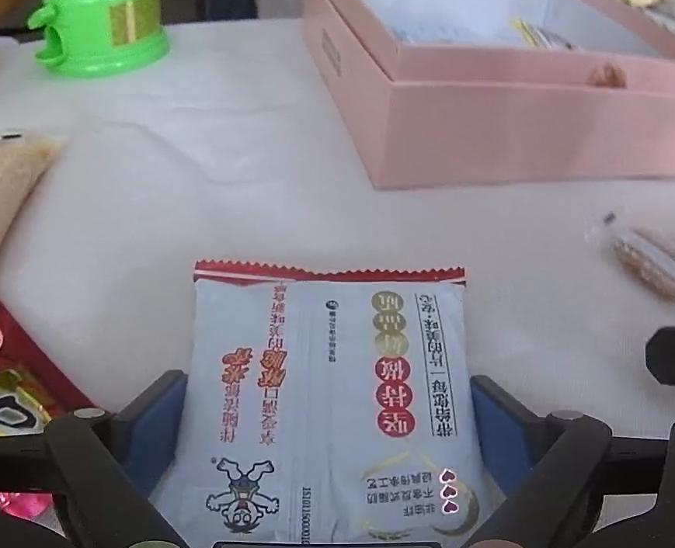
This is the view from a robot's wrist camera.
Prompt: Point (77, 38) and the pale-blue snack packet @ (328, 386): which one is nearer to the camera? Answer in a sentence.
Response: Between point (77, 38) and the pale-blue snack packet @ (328, 386), the one that comes first in depth is the pale-blue snack packet @ (328, 386).

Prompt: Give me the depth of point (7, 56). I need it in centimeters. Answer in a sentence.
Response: In camera coordinates, point (7, 56) has a depth of 33.9 centimeters.

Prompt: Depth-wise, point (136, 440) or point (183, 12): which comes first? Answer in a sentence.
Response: Between point (136, 440) and point (183, 12), the lens is nearest to point (136, 440).

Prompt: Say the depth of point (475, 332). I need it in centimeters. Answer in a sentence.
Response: Point (475, 332) sits 18.8 centimeters from the camera.

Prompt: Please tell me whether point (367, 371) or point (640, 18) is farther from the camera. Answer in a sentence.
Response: For point (367, 371) versus point (640, 18), the deeper object is point (640, 18).

